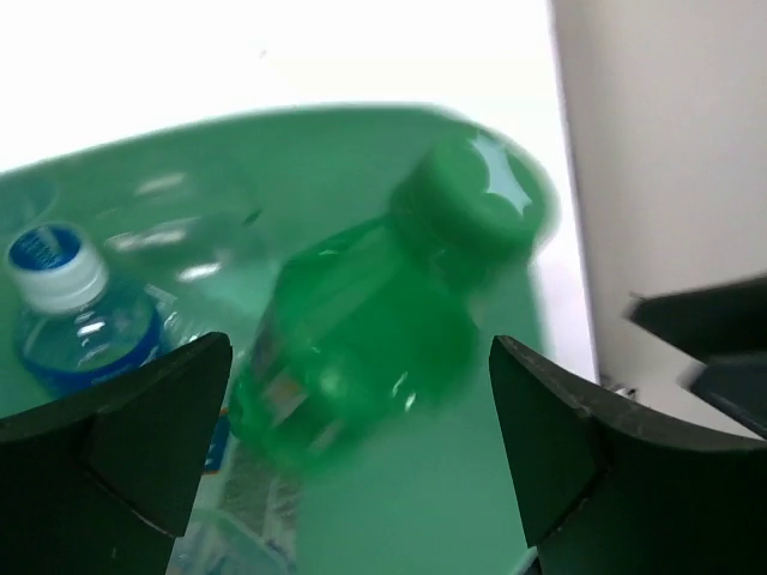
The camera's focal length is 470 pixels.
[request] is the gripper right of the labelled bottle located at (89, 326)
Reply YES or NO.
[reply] YES
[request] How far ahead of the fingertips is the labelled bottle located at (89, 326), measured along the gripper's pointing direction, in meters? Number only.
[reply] 0.033
